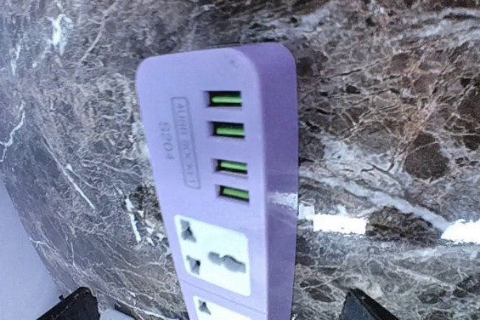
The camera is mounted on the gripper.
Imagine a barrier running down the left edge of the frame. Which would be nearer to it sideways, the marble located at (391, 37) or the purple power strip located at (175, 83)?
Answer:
The purple power strip.
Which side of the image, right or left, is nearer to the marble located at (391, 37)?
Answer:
Right.
